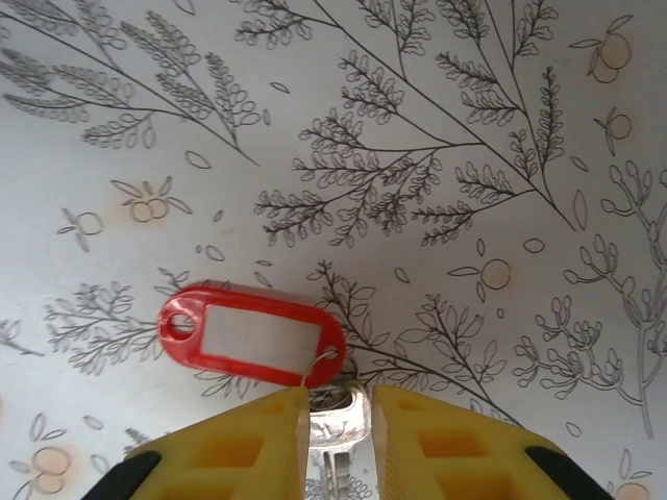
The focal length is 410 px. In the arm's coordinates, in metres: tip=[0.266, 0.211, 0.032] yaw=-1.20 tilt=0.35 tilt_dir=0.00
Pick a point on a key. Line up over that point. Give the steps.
Key: pixel (339, 422)
Going straight down, the gripper lands at: (331, 372)
Error right in the picture ~ 0.002 m
Error up in the picture ~ -0.016 m
Picture right, in the arm's axes = (cos(yaw), sin(yaw)) = (cos(-1.20), sin(-1.20)) = (0.362, -0.932)
Picture up, in the arm's axes = (-sin(yaw), cos(yaw)) = (0.932, 0.362)
Move = error right * picture right + error up * picture up = 0.002 * (0.362, -0.932) + (-0.016) * (0.932, 0.362) = (-0.014, -0.008) m
Goal = tip + move = (0.266, 0.211) + (-0.014, -0.008) = (0.252, 0.203) m
Length of the move = sqrt((-0.014)**2 + (-0.008)**2) = 0.016 m
Lined up before moving (within 0.02 m)? 0.016 < 0.02, so yes
